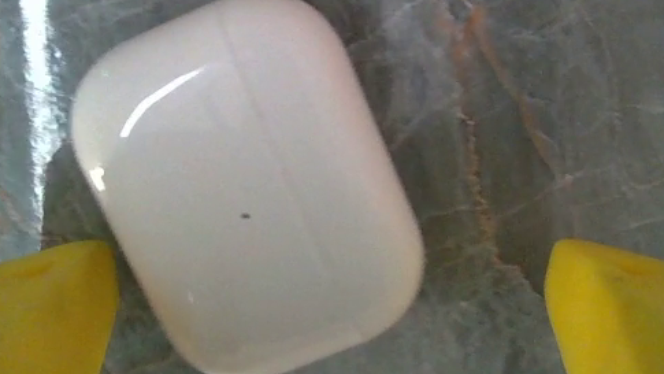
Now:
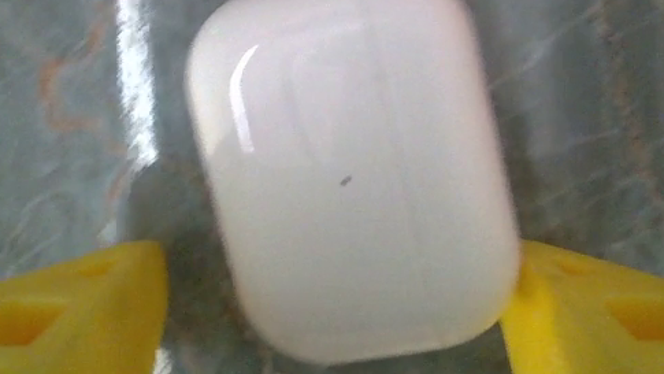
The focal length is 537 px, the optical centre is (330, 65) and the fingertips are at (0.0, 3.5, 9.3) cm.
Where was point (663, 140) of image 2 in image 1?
[507, 213]
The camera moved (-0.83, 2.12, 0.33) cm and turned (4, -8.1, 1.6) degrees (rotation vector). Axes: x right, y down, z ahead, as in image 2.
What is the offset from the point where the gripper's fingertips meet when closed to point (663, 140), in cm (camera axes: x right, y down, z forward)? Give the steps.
Same point in image 1: (507, 213)
Lens distortion: small
Corrected for the turn = (507, 213) rotated by (-4, 8.1, -1.6) degrees = (606, 258)
Disparity in y = 258 - 140 = 118 px
Pixels from centre = 258 - 65 = 193 px
Depth = (focal length * move down - pixels from centre * move ahead) / disparity = (537 * 2.12 - 193 * 0.33) / 118 = (1138.44 - 63.69) / 118 = 1074.75 / 118 = 9.1 cm
Right of the camera = (x - centre x) * depth / focal length = (663 - 330) * 9.1 / 537 = 5.6 cm
Down from the camera = (y - centre y) * depth / focal length = (140 - 65) * 9.1 / 537 = 1.3 cm
From the fingertips = (right, down, depth) - fingertips = (5.6, 1.3, 9.1) - (0.0, 3.5, 9.3) = (5.6, -2.2, -0.2) cm
Would closing now pinch that exact spot? no
